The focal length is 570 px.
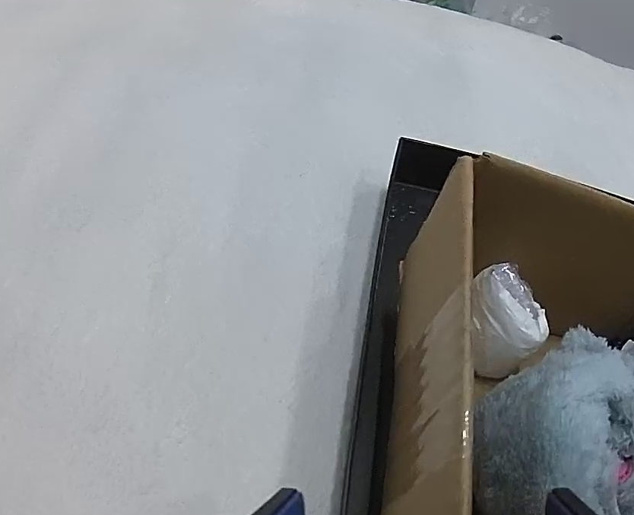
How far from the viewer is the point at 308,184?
1.189ft

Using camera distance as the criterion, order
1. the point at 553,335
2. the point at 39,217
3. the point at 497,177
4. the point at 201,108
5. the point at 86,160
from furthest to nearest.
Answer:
the point at 201,108, the point at 86,160, the point at 39,217, the point at 553,335, the point at 497,177

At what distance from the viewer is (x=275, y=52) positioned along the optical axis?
47.6 cm

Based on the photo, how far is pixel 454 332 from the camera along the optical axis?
16.7 centimetres

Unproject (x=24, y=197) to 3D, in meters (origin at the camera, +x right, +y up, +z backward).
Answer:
(-0.189, 0.045, -0.331)

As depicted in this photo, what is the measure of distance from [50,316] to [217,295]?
9.1 centimetres

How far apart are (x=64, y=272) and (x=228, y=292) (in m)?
0.096

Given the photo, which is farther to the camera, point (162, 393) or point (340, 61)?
point (340, 61)

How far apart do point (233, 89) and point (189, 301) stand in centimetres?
20.5

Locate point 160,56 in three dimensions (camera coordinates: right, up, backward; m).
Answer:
(-0.138, 0.173, -0.453)

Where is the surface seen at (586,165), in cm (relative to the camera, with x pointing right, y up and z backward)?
(21.9, 8.4, -43.3)

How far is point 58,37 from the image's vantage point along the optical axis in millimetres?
469

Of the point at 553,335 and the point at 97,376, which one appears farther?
the point at 553,335

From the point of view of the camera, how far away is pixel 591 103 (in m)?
0.513

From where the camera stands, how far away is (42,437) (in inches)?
9.12

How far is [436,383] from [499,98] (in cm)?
38.1

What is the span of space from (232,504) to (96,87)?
0.339 metres

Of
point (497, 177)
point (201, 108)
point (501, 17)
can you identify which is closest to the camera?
point (497, 177)

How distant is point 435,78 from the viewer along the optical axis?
482mm

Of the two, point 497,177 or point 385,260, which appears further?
point 385,260

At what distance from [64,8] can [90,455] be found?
0.479 meters

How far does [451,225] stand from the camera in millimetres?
200

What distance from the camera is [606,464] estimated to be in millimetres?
174
